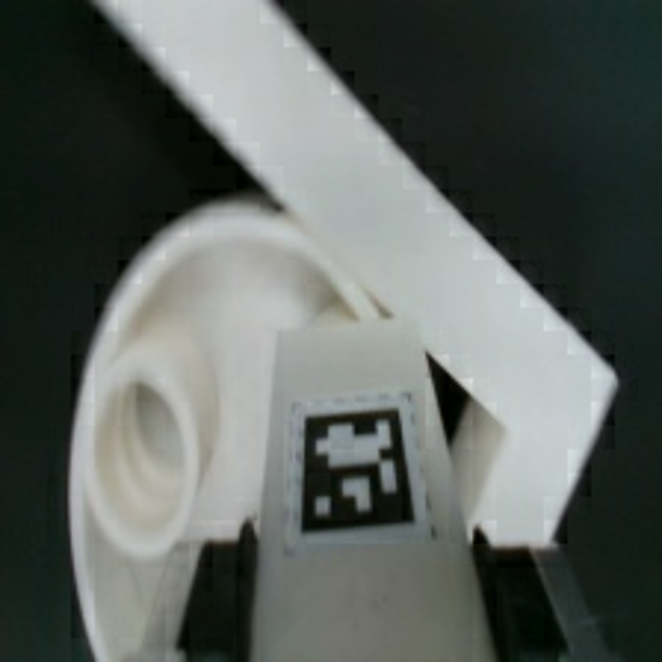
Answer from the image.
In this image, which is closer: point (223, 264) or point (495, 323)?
point (495, 323)
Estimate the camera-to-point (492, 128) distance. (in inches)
5.4
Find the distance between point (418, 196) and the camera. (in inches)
4.4
